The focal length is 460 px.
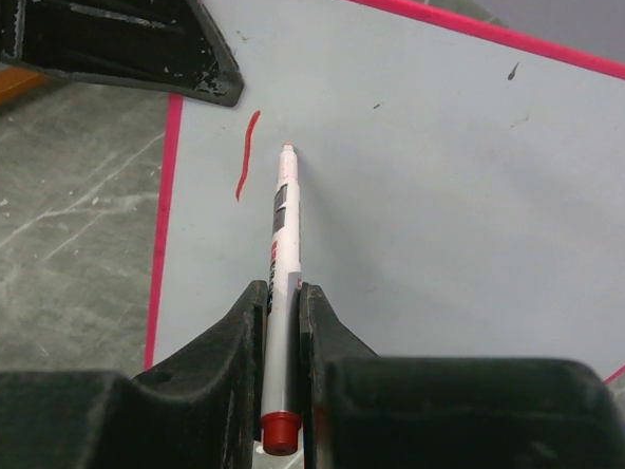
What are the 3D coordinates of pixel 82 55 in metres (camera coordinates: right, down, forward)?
(-0.078, -0.061, 0.154)

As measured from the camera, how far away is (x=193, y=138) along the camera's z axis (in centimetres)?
21.3

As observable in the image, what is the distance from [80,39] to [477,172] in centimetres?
19.3

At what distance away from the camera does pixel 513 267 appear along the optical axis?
302 millimetres

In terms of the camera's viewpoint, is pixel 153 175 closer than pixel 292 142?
No

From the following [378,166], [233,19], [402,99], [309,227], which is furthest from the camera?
[309,227]

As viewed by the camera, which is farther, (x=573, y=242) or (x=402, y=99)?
(x=573, y=242)

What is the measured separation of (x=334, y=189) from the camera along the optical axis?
24.2cm

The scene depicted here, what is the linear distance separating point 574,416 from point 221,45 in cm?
17.5

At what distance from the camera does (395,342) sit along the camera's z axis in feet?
1.120

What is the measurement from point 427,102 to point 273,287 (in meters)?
0.126

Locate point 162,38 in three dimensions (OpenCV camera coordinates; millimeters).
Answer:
(-54, -70, 164)

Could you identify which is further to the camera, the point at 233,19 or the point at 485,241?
the point at 485,241

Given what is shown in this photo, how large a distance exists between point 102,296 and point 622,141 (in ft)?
1.211

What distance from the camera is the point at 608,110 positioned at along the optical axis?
9.03 inches

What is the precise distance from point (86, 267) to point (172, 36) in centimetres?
26.2

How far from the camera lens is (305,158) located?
0.227m

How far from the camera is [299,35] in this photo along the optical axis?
0.185 meters

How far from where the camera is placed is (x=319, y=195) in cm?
24.4

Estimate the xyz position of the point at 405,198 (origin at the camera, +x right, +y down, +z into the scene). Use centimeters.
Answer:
(5.1, -2.0, 25.2)

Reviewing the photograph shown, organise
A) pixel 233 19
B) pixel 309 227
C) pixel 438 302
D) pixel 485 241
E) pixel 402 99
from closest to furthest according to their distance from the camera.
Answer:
pixel 233 19 < pixel 402 99 < pixel 309 227 < pixel 485 241 < pixel 438 302

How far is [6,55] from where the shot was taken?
14.3cm

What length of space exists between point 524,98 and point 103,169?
32.8cm
